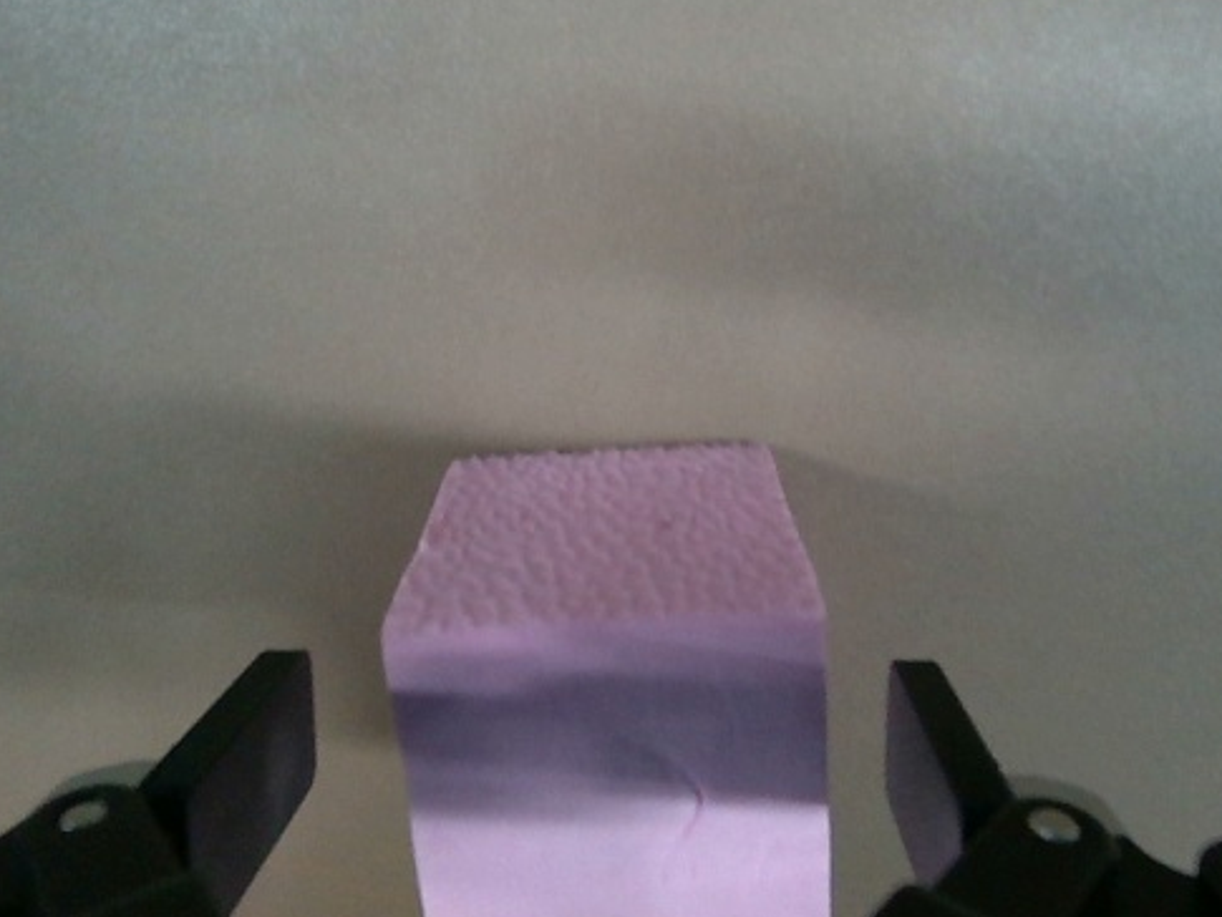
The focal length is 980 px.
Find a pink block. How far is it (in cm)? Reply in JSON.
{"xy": [600, 638], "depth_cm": 12.9}
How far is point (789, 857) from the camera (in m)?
0.14
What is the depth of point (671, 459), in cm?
18.0
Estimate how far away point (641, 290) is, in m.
0.18
